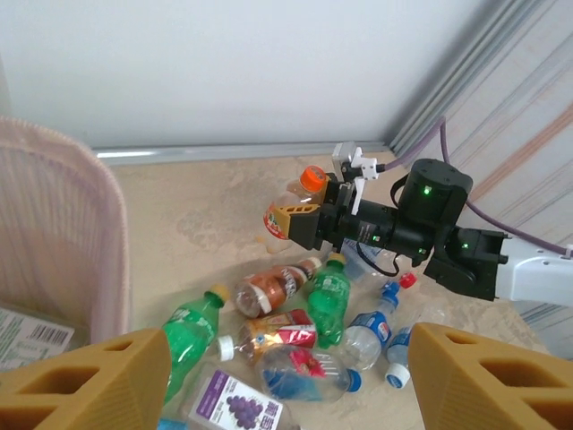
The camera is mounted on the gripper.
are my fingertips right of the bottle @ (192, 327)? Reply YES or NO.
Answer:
YES
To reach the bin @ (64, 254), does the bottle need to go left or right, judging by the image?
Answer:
left
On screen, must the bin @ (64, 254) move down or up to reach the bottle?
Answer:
down
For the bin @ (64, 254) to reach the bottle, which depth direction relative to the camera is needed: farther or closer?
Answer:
farther
